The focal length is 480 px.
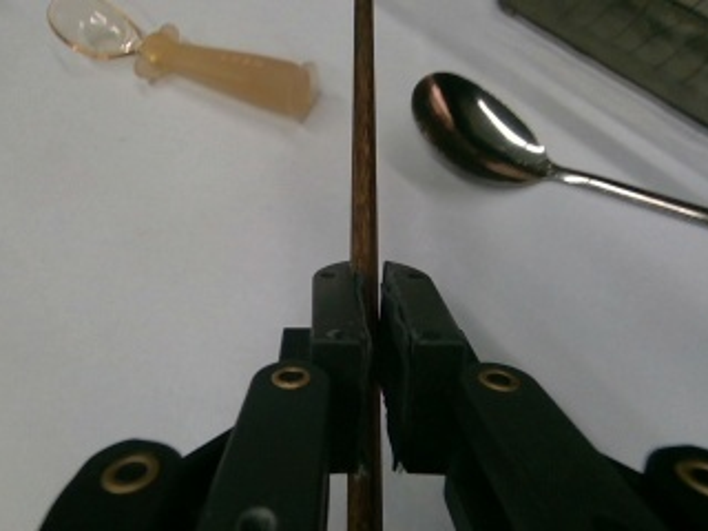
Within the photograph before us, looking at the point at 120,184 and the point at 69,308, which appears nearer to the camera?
the point at 69,308

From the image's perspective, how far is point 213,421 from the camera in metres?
0.13

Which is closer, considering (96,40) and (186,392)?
(186,392)

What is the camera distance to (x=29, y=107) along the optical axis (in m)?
0.20

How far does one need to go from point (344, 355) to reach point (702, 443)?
0.343 ft

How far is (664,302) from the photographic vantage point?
0.14 meters

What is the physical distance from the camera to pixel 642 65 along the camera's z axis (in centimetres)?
17.0

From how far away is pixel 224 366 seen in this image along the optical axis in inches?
5.54

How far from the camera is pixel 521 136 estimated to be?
16.2 cm

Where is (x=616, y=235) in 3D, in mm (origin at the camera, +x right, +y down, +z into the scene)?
(79, -9, 151)

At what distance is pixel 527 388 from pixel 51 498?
0.13 meters

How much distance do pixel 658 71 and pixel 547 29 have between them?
4.3 centimetres

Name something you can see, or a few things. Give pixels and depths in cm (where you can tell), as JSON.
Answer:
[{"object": "translucent orange plastic spoon", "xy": [215, 69], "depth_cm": 18.6}, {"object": "metal spoon", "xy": [476, 118], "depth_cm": 15.8}, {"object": "long dark chopstick", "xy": [361, 133]}]

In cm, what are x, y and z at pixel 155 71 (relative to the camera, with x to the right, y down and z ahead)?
(-8.4, -8.2, 19.7)

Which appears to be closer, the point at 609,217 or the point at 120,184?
the point at 609,217

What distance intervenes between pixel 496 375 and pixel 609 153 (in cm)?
12.4

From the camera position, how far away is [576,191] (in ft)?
0.52

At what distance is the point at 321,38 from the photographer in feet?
0.66
